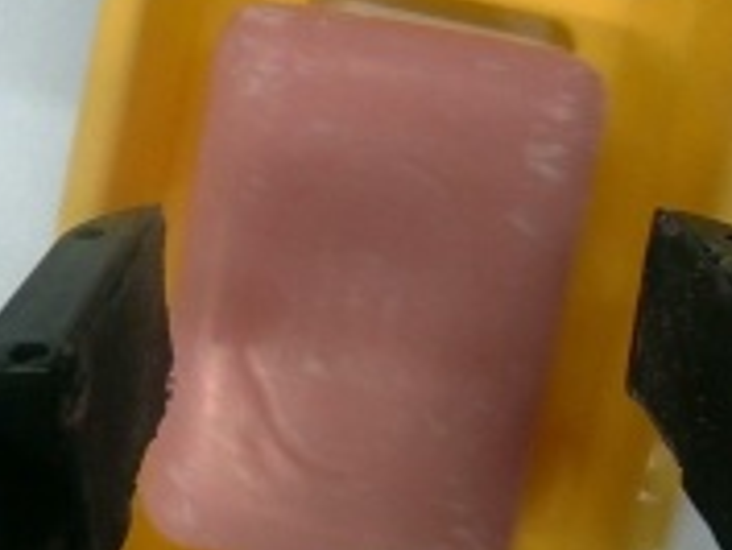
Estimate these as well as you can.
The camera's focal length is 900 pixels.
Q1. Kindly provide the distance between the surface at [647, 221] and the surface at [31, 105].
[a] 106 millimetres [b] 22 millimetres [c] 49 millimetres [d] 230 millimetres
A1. [a] 106 millimetres

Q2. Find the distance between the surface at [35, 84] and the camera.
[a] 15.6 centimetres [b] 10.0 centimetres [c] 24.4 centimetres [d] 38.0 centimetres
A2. [a] 15.6 centimetres

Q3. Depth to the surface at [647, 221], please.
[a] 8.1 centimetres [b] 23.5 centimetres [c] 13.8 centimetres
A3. [c] 13.8 centimetres

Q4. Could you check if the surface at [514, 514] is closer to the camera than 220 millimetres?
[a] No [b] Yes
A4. [b] Yes

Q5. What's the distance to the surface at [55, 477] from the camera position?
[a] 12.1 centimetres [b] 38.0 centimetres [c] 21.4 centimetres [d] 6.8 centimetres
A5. [d] 6.8 centimetres

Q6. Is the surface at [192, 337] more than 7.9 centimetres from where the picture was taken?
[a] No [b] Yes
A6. [b] Yes

